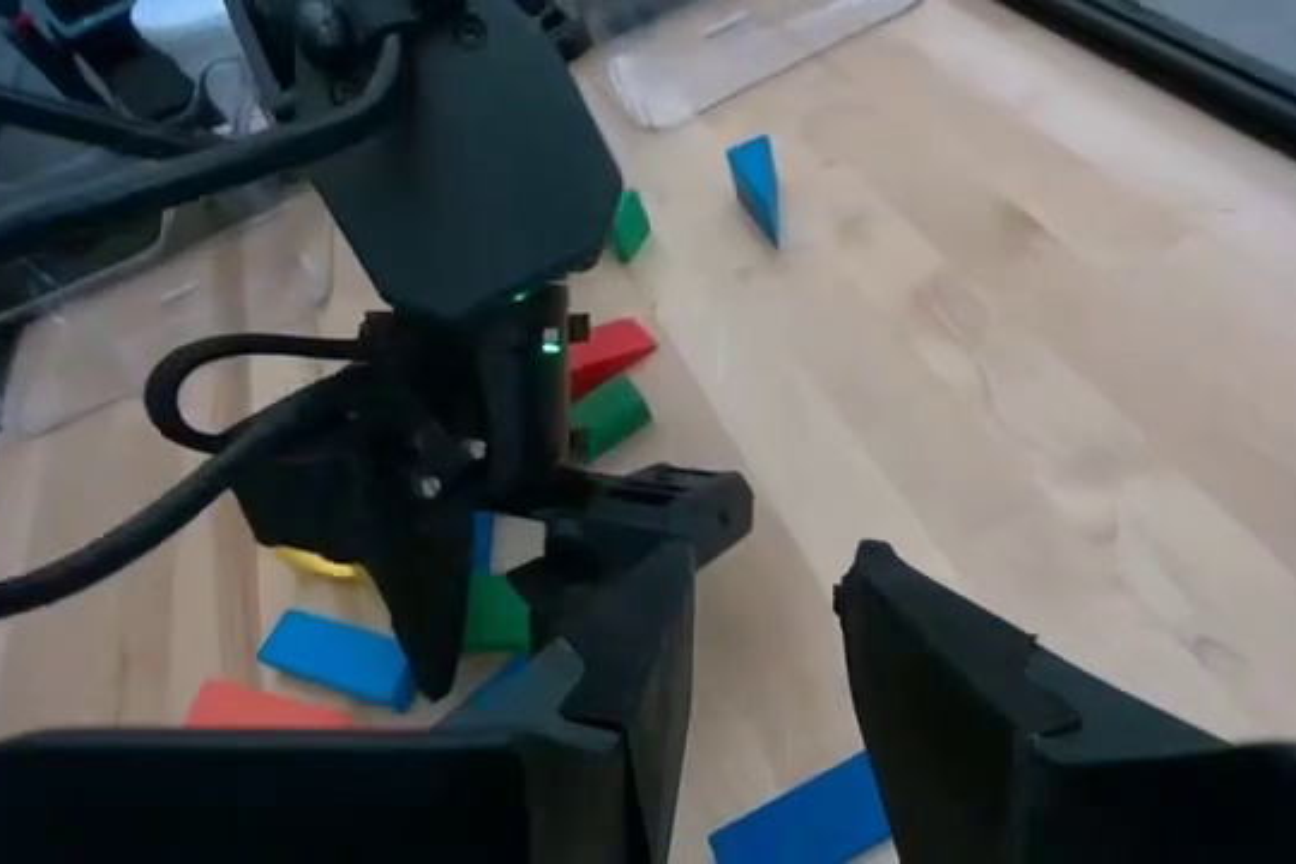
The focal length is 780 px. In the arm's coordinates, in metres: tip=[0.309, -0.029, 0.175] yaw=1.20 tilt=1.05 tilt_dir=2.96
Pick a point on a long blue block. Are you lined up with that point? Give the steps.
Long blue block: at (819, 826)
Going straight down, the gripper lands at: (913, 832)
Error right in the image: about -0.027 m
Error up in the image: about 0.000 m
Image right, in the arm's axes = (cos(yaw), sin(yaw)) = (cos(1.20), sin(1.20)) = (0.362, 0.932)
Image up, in the arm's axes = (-sin(yaw), cos(yaw)) = (-0.932, 0.362)
Move = error right * image right + error up * image up = -0.027 * (0.362, 0.932) + 0.000 * (-0.932, 0.362) = (-0.010, -0.025) m
New position = tip + move = (0.309, -0.029) + (-0.010, -0.025) = (0.299, -0.054) m
Distance to move = sqrt((-0.010)^2 + (-0.025)^2) = 0.027 m
Lined up (within 0.02 m)? 0.027 >= 0.02, so no
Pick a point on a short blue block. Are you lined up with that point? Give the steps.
Short blue block: at (327, 651)
Going straight down, the gripper lands at: (913, 832)
Error right in the image: about -0.225 m
Error up in the image: about 0.074 m
Image right, in the arm's axes = (cos(yaw), sin(yaw)) = (cos(1.20), sin(1.20)) = (0.362, 0.932)
Image up, in the arm's axes = (-sin(yaw), cos(yaw)) = (-0.932, 0.362)
Move = error right * image right + error up * image up = -0.225 * (0.362, 0.932) + 0.074 * (-0.932, 0.362) = (-0.150, -0.183) m
New position = tip + move = (0.309, -0.029) + (-0.150, -0.183) = (0.159, -0.212) m
Distance to move = sqrt((-0.150)^2 + (-0.183)^2) = 0.237 m
Lined up (within 0.02 m)? 0.237 >= 0.02, so no
